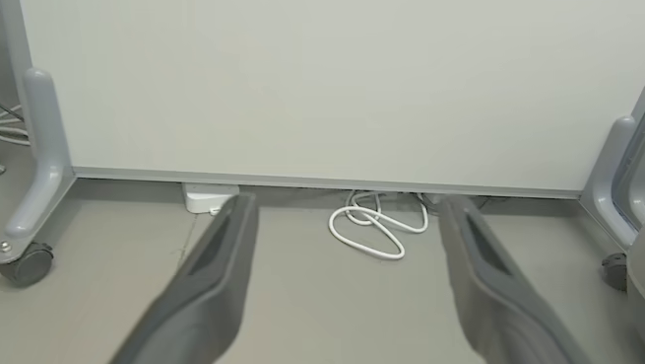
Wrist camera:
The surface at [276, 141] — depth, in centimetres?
79.8 cm
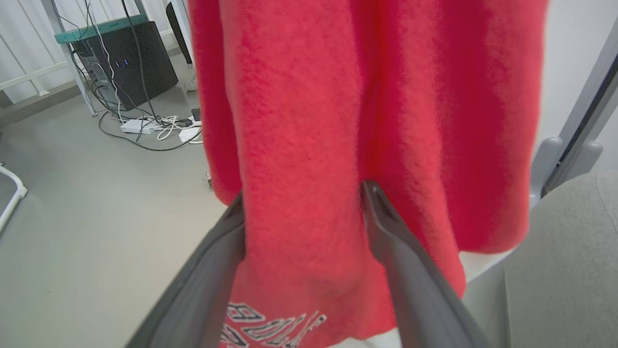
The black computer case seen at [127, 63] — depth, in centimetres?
164.8 cm
